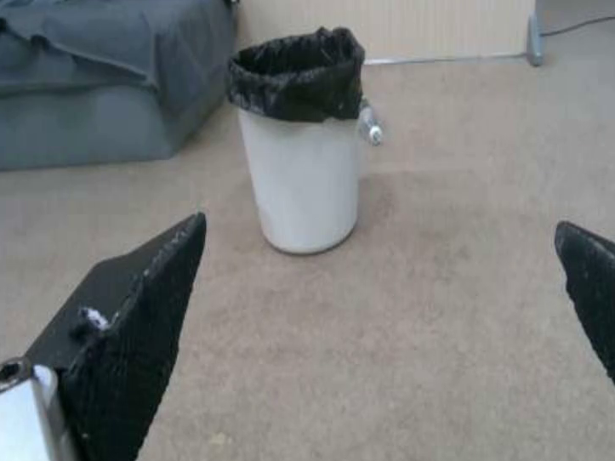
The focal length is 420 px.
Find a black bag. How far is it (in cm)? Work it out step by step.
Location: (303, 78)
Edges: (228, 75), (360, 75)
Apparent size = 360 - 228 = 132 px
Real size ≈ 21.4 cm
Distance from the camera = focal length × real size / apparent size = 420 × 21.4 / 132 = 68.1 cm
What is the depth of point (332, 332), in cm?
62.2
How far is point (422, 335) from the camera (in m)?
0.60
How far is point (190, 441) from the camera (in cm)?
50.8
